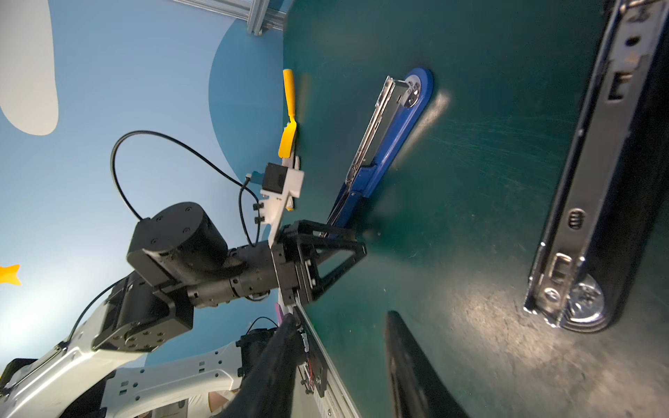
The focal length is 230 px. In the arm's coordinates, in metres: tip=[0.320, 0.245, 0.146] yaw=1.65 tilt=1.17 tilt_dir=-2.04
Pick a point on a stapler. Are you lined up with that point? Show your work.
Stapler: pixel (593, 181)
Spot straight below the gripper: (518, 274)
Gap right in the image ~ 0.044 m
Gap up in the image ~ 0.054 m
Image right, in the arm's axes = (cos(yaw), sin(yaw)) = (cos(1.65), sin(1.65)) = (-0.079, 0.997)
Image up, in the arm's axes = (-sin(yaw), cos(yaw)) = (-0.997, -0.079)
Move = gap right * image right + gap up * image up = 0.044 * (-0.079, 0.997) + 0.054 * (-0.997, -0.079) = (-0.057, 0.040) m
New position = tip + move = (0.320, 0.245) + (-0.057, 0.040) = (0.263, 0.285) m
Distance to move = sqrt((-0.057)**2 + 0.040**2) = 0.070 m
Lined up (within 0.02 m)? 0.070 >= 0.02, so no
